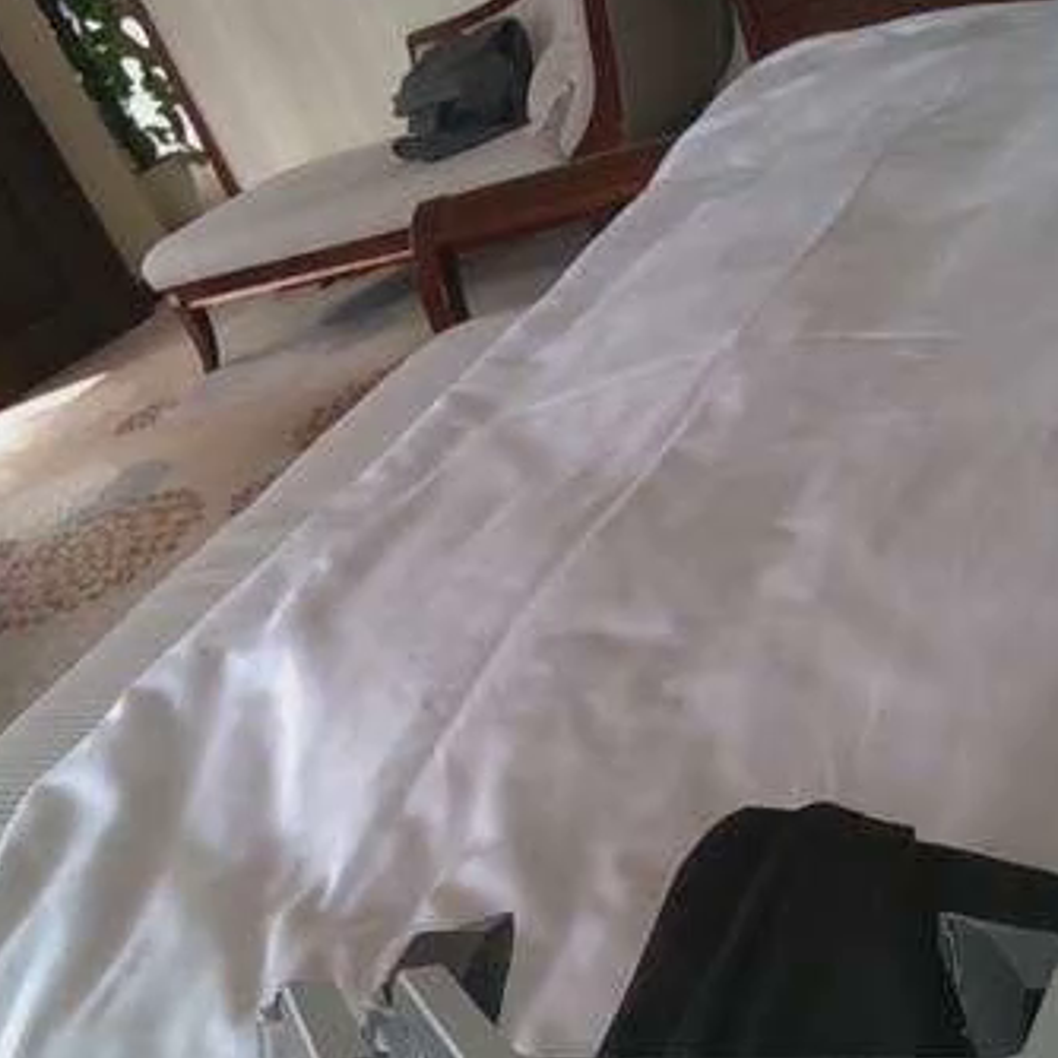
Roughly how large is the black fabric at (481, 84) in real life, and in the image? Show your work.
True size ≈ 35.3 cm
Edges: (407, 116), (529, 64)
Size in pixels = √((529 − 407)² + (116 − 64)²) = 133 px
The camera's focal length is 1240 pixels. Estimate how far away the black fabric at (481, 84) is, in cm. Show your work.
Depth = focal length × true size ÷ size in pixels = 1240 × 35.3 ÷ 133 = 329.1 cm
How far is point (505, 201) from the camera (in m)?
1.651
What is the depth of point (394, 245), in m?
3.145
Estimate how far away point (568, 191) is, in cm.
159.1
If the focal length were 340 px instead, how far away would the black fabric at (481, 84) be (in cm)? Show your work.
Depth = focal length × true size ÷ size in pixels = 340 × 35.3 ÷ 133 = 90.2 cm
